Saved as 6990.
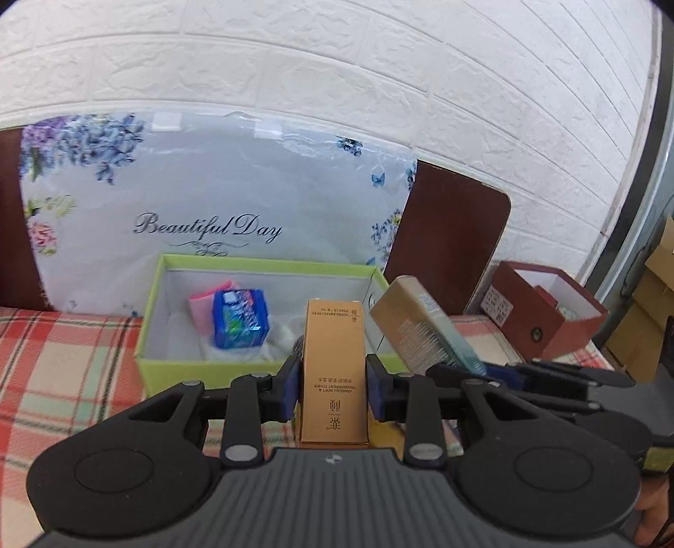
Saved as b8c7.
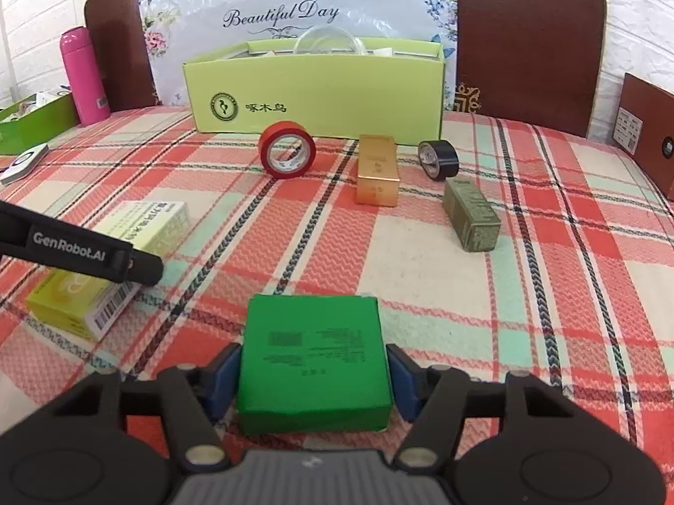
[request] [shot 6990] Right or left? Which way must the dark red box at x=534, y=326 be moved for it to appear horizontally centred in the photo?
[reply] left
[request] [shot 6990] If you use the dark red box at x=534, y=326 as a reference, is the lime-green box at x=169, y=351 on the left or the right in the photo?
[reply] left
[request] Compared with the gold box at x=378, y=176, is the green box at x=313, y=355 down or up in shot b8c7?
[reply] down
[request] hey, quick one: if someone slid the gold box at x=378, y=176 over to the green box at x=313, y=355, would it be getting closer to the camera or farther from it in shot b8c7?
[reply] closer
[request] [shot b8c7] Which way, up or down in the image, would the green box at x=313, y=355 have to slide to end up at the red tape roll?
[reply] up
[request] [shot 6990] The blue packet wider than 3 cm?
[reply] yes
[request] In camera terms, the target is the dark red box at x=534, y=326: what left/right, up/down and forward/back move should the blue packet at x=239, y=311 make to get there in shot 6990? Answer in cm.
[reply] 45.1 right, 4.3 down, 12.7 forward
